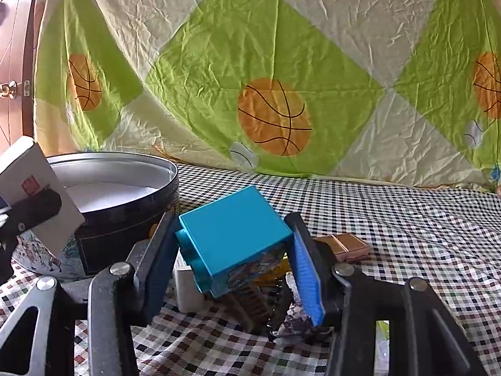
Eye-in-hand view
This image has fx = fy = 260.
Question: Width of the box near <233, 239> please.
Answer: Something like 4.3 centimetres.

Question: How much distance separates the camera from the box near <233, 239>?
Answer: It's roughly 10.0 centimetres from the lens.

